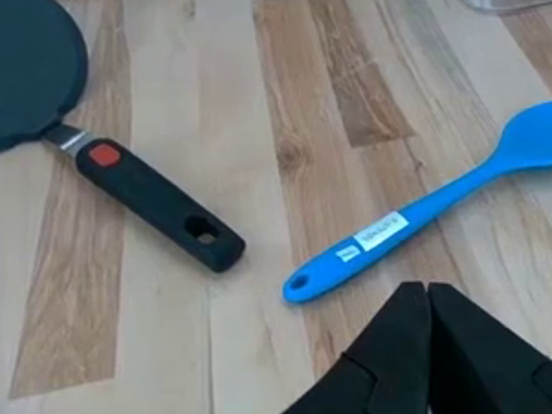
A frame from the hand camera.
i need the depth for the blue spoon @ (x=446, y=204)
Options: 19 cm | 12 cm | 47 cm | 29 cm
29 cm
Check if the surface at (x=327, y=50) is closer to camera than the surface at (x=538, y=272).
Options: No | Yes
No
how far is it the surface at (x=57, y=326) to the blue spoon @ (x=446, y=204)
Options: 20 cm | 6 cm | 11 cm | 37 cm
20 cm
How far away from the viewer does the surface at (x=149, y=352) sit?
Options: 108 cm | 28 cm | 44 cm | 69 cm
28 cm
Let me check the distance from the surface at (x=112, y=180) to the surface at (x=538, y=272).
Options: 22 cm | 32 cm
22 cm
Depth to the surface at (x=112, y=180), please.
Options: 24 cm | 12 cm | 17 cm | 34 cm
34 cm
